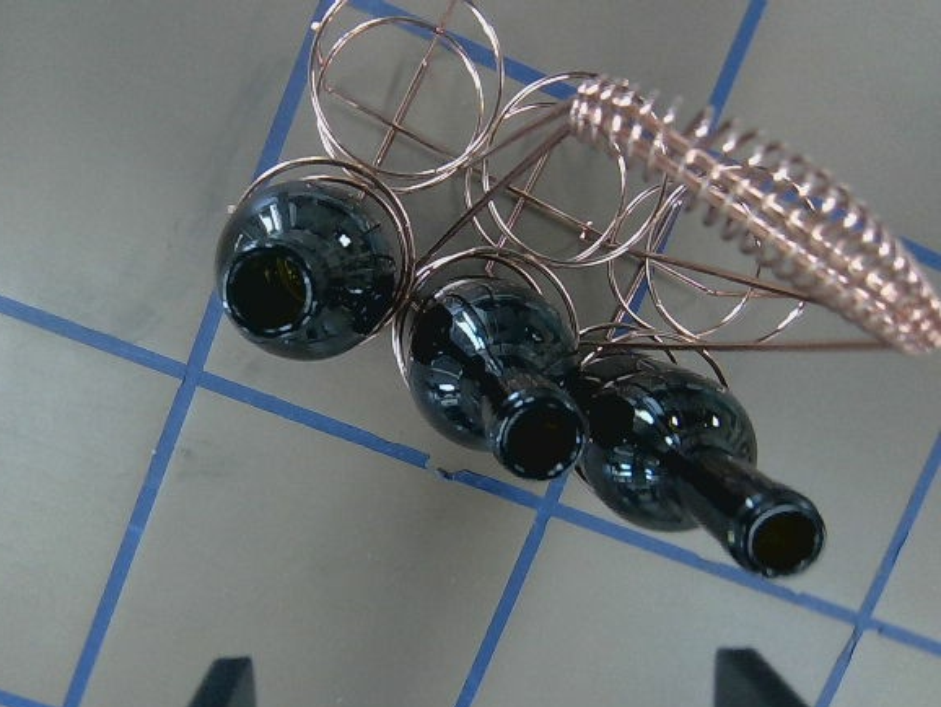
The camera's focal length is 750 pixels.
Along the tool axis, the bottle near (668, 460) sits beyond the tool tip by 14 centimeters.
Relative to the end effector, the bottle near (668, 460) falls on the right.
